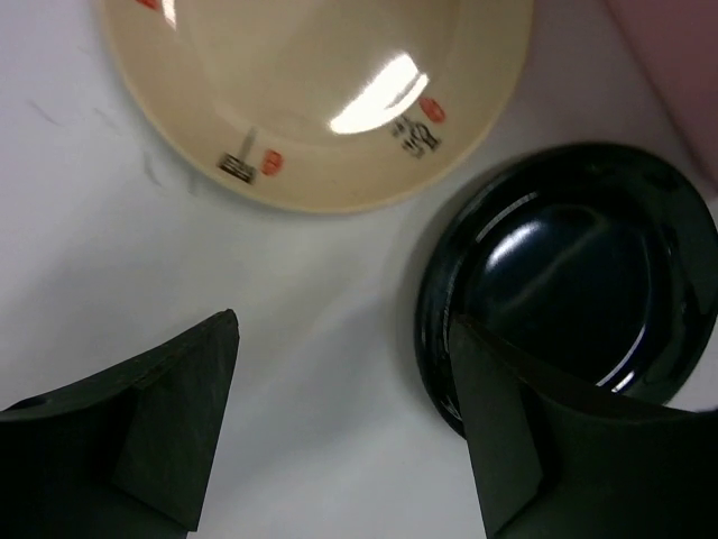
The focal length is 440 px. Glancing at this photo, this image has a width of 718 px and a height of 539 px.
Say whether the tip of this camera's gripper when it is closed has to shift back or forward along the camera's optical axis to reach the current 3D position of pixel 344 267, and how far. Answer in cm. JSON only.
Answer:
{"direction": "forward", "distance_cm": 4.1}

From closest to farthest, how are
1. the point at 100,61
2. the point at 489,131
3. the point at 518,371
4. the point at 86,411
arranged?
the point at 86,411
the point at 518,371
the point at 100,61
the point at 489,131

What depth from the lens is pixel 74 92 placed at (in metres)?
0.157

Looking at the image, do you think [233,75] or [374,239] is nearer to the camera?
[233,75]

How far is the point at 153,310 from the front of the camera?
0.592 feet

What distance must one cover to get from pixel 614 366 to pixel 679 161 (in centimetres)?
10.2

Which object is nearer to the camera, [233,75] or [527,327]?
[233,75]

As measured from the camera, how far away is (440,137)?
174 mm

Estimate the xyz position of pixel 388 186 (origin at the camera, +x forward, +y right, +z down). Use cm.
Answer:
(17.3, 1.0, -3.3)

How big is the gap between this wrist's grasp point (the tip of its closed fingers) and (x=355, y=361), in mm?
57

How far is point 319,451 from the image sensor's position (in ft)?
0.688

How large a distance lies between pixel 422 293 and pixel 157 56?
131mm

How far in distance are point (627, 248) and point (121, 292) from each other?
0.223 m

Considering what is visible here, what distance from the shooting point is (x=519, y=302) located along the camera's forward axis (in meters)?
0.201

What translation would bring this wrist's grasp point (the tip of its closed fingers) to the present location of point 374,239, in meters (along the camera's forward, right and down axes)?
(0.040, 0.011, -0.031)

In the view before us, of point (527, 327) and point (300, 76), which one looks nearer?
point (300, 76)

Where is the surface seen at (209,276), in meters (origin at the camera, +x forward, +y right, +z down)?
(0.181, -0.064, 0.003)

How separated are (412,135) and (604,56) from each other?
0.300ft

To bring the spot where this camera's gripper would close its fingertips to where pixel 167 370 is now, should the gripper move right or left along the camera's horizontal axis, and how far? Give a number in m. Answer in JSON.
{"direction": "left", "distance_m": 0.036}

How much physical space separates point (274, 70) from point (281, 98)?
0.033 feet

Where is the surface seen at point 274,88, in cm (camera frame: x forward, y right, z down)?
(16.5, -3.3, -6.8)

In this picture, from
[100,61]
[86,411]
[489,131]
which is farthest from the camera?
[489,131]

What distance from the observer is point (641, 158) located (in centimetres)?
18.3

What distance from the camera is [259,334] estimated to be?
19.0 cm

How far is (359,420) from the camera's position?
209 mm

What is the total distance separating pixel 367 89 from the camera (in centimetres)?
17.1

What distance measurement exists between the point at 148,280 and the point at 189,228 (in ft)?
0.089
